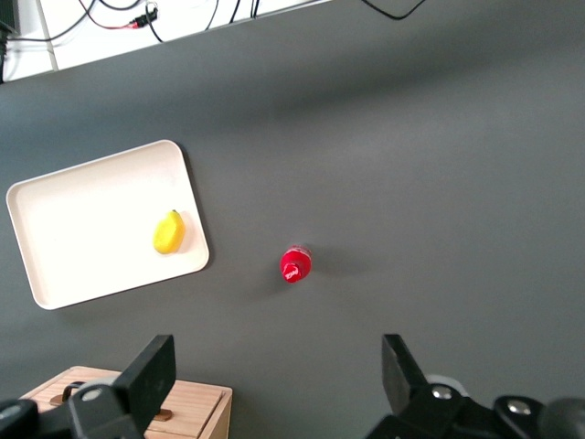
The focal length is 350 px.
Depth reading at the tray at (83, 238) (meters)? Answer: 0.703 m
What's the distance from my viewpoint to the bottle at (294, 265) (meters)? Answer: 0.531 m
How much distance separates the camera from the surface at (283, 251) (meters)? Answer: 0.692 m
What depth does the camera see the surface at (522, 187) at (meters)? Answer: 0.671 m
